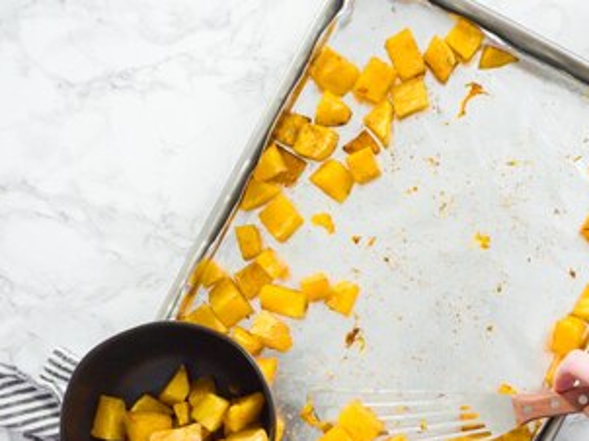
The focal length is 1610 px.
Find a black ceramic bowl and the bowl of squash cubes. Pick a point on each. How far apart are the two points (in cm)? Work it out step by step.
Black ceramic bowl: at (149, 375), depth ≈ 109.0 cm
Bowl of squash cubes: at (168, 424), depth ≈ 108.8 cm
Offset in the image plane ≈ 3.6 cm
Depth offset = 109.0 - 108.8 = 0.2 cm
Total distance = sqrt(offset in the image plane^2 + depth offset^2) = sqrt(3.6^2 + 0.2^2) = 3.6 cm
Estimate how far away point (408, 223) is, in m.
1.127
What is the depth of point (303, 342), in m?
1.125
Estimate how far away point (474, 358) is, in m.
1.125
